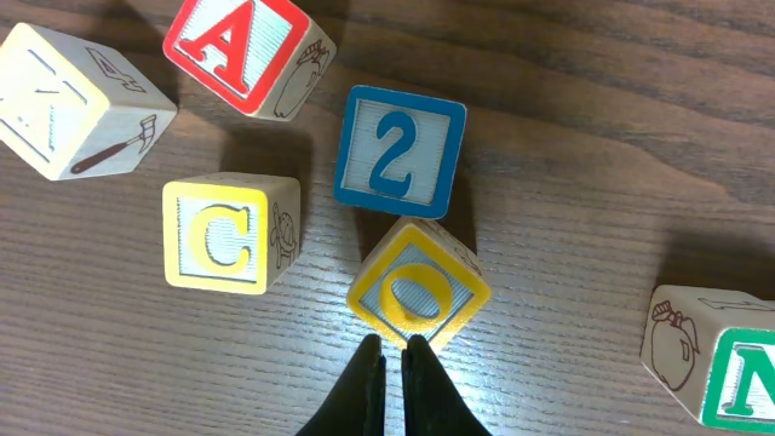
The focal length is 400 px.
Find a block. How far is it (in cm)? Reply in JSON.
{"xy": [87, 115], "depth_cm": 10.3}
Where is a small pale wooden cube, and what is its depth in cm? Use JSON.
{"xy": [418, 294], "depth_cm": 10.6}
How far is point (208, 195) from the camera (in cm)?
10.4
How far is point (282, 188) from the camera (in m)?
0.116
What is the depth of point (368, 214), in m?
0.133
